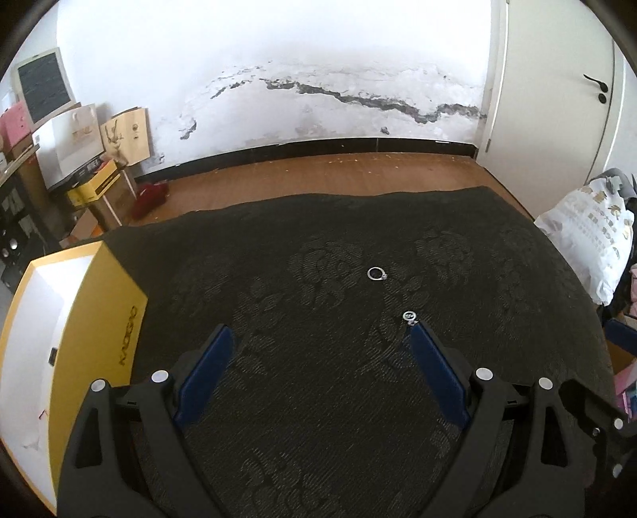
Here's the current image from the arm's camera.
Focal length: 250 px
What's the depth of the point at (369, 434) in this frame? (Unit: metres)
=> 0.16 m
I'm trying to tell which is farther from the camera, the point at (387, 177) or the point at (356, 305).
=> the point at (387, 177)
How far back from the lens is the point at (493, 178)? (Unit: metres)
=> 1.29 m
Depth to the point at (308, 146), please. (Unit: metres)
=> 1.38 m
Depth estimate for the point at (458, 124), please. (Unit: metres)
=> 1.30 m
How far away does the point at (353, 72) sit from the point where this was shot? (Unit: metres)
=> 1.06 m
Length of the straight line joining the point at (356, 305) and the point at (369, 434)? (Unit: metres)
=> 0.13 m
Distance between the point at (308, 146) and the point at (387, 177) please
(Unit: metres)
=> 0.51 m
